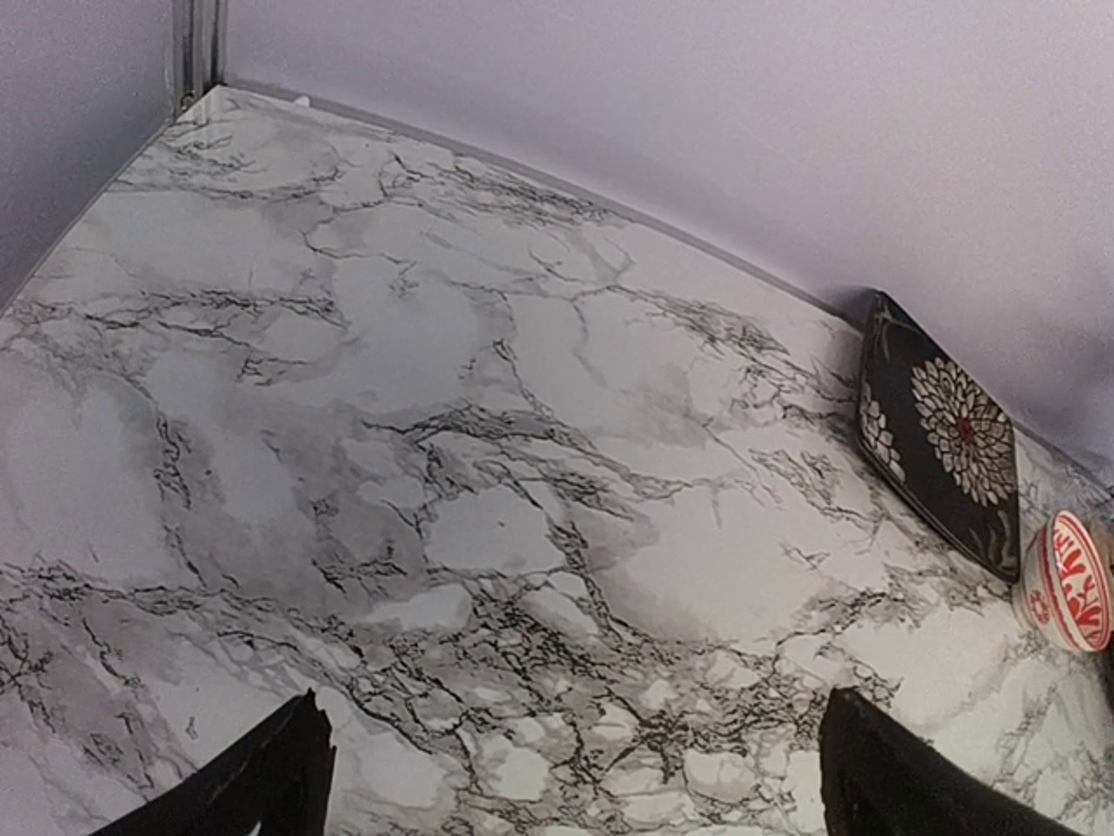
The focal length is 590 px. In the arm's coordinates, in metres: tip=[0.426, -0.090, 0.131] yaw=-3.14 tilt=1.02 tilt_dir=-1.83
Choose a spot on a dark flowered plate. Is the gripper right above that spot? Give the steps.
Dark flowered plate: at (937, 436)
Spot straight below the gripper: (445, 738)
Offset right in the image ~ 0.352 m
Offset up in the image ~ 0.191 m
Image right, in the arm's axes = (cos(yaw), sin(yaw)) = (cos(-3.14), sin(-3.14)) = (-1.000, -0.002)
Image up, in the arm's axes = (-sin(yaw), cos(yaw)) = (0.002, -1.000)
Move = offset right * image right + offset up * image up = 0.352 * (-1.000, -0.002) + 0.191 * (0.002, -1.000) = (-0.352, -0.192) m
New position = tip + move = (0.426, -0.090) + (-0.352, -0.192) = (0.074, -0.282) m
Length of the move = sqrt((-0.352)**2 + (-0.192)**2) = 0.401 m
Lined up (within 0.02 m)? 0.401 >= 0.02, so no
